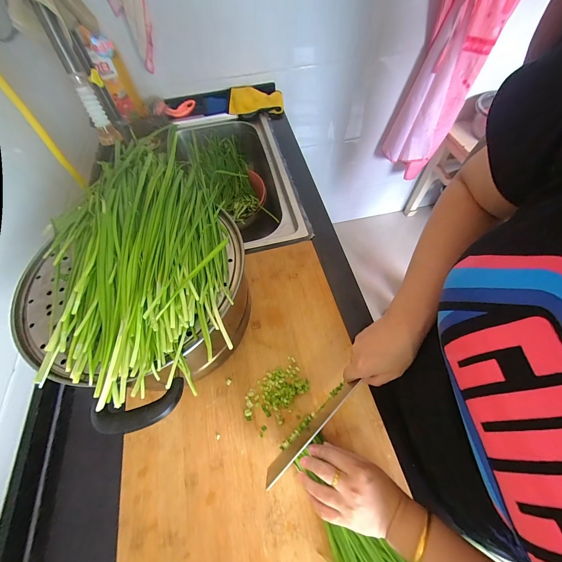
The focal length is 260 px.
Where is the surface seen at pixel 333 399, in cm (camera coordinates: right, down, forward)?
(7.7, 17.5, 38.1)

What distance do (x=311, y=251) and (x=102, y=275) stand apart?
1.262 ft

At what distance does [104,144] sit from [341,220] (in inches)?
50.40

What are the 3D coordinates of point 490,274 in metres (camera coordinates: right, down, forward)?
(0.145, -0.004, 0.179)

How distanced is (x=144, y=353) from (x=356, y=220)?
4.959ft

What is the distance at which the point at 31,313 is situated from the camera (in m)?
0.315

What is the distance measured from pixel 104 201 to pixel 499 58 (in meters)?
1.458

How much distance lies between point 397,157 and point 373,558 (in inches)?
51.96

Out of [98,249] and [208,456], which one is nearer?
[98,249]

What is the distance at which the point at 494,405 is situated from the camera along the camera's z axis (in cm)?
16.5

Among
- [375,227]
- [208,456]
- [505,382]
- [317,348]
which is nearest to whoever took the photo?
[505,382]

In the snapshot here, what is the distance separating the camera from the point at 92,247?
0.981ft

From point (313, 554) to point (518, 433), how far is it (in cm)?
31.6

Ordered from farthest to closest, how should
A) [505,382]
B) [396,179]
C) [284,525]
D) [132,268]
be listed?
1. [396,179]
2. [284,525]
3. [132,268]
4. [505,382]

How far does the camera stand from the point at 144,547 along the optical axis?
33.1 cm

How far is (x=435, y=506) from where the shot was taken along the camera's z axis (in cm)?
34.4

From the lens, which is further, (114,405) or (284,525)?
(284,525)

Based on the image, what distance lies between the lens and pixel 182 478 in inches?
14.33

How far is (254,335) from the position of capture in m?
0.459

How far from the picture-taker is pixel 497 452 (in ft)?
0.538

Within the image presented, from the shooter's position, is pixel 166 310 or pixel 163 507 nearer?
pixel 166 310

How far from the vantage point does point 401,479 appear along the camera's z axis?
0.349 m

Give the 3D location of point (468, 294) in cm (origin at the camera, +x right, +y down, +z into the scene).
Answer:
(13.8, 1.0, 19.1)
